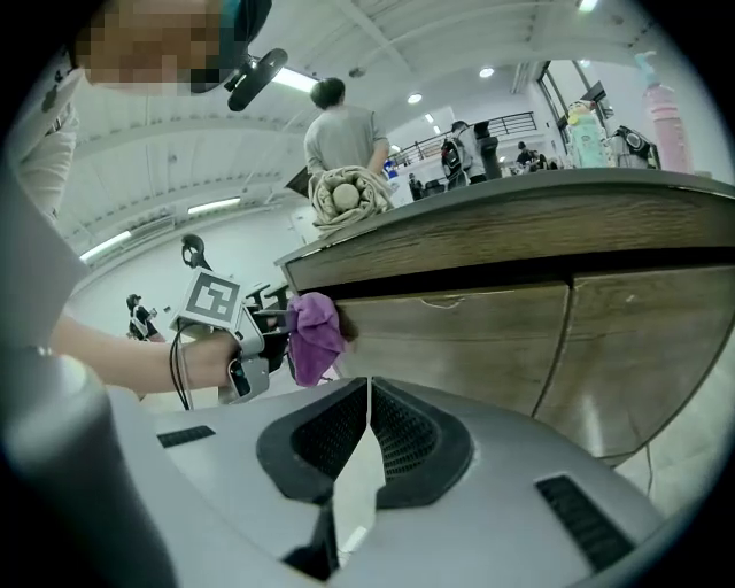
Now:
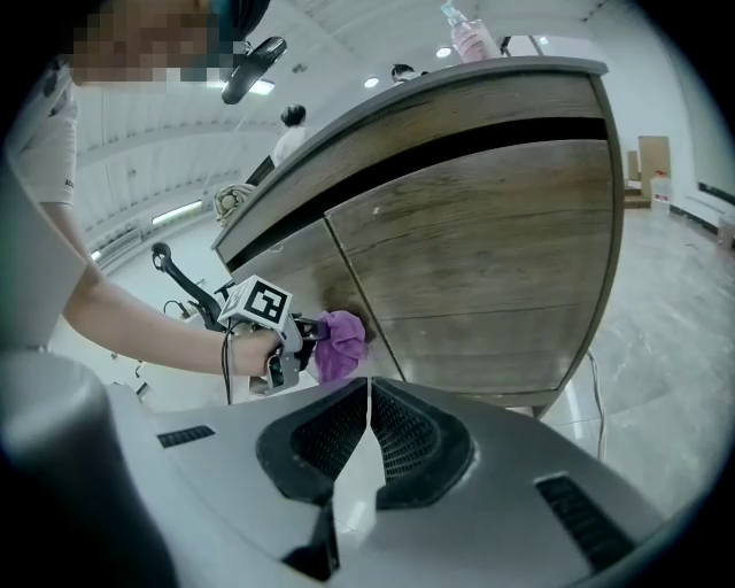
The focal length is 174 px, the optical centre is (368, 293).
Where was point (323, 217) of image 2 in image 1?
[570, 285]
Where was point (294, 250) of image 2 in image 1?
[481, 316]
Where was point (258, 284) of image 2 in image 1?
moved
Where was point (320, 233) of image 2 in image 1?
[552, 306]
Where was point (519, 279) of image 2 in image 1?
out of view
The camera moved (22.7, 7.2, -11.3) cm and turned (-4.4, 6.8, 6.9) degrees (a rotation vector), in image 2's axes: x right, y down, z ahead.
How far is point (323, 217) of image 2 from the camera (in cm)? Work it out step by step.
In image 1: (570, 285)
Lens distortion: too large to triangulate
Estimated depth ~ 23.2 cm
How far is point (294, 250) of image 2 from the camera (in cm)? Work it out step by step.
In image 1: (481, 316)
Lens distortion: too large to triangulate
Estimated depth ~ 28.6 cm
